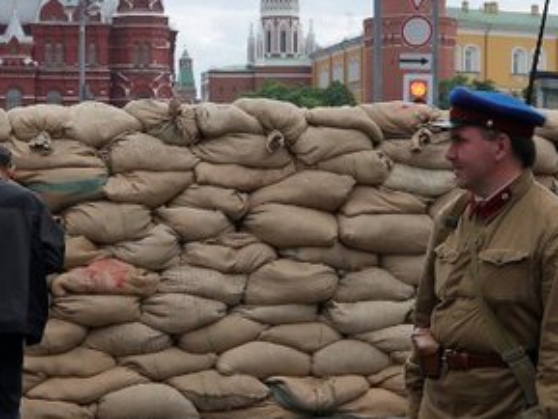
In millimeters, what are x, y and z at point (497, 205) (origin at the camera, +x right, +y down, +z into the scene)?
(550, -9, 4150)

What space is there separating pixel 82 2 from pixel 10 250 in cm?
6308

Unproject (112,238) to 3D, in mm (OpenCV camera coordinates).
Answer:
(-972, 169, 9519)

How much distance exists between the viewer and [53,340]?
31.1ft

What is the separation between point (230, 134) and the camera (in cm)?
979

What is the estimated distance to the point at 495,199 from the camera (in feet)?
13.6

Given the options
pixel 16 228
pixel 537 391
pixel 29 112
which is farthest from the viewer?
pixel 29 112

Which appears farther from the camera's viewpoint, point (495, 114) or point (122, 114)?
point (122, 114)

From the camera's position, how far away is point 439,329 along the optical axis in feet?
13.7

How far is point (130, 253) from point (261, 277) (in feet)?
2.69

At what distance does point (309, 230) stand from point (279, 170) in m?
0.41

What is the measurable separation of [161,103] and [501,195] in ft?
18.9

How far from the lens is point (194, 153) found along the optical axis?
9.74 meters

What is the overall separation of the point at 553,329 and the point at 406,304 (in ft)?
20.0

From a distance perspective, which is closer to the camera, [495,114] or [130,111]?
[495,114]

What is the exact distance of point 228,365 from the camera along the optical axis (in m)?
9.75

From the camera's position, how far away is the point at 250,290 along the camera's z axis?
9789 mm

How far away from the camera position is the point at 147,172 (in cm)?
959

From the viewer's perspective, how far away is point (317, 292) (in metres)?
9.87

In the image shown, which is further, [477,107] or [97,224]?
[97,224]

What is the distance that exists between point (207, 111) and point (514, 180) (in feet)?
18.6

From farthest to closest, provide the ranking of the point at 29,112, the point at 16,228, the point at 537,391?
1. the point at 29,112
2. the point at 16,228
3. the point at 537,391

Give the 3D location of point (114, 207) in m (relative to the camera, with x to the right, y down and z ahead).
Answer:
(-0.96, -0.01, 9.50)
